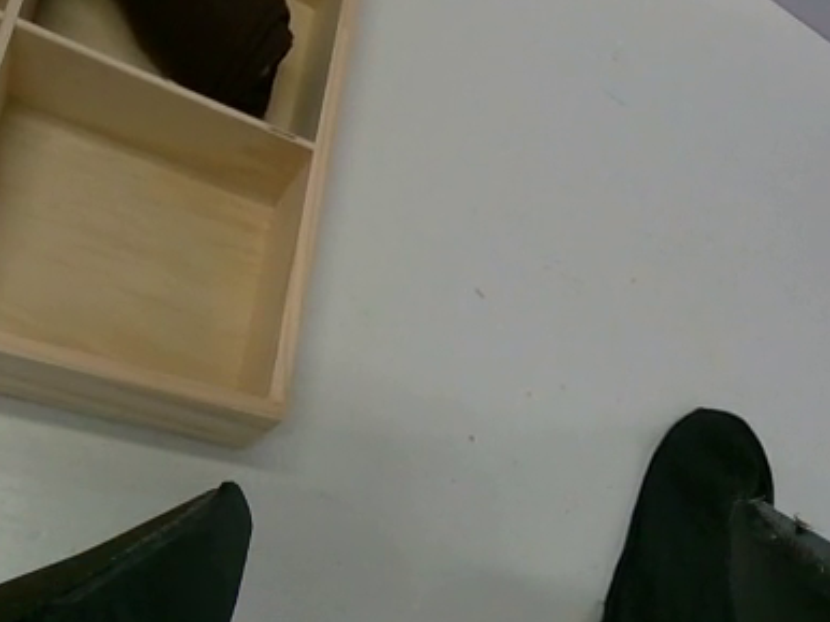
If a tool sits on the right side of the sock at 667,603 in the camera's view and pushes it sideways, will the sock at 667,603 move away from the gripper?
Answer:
No
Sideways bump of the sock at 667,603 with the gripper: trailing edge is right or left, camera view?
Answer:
Left
